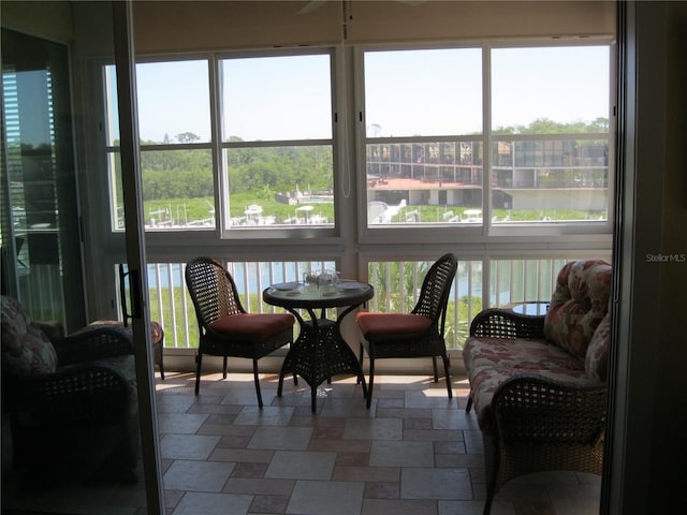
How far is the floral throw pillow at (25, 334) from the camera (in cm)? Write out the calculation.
Opposite edges: (13, 298), (14, 374)
True size ~ 25.1 cm
Apparent size = sqrt((14 - 13)**2 + (374 - 298)**2) = 76 px
Focal length ~ 600 px
Distance = focal length * true size / apparent size = 600 * 25.1 / 76 = 198.2 cm
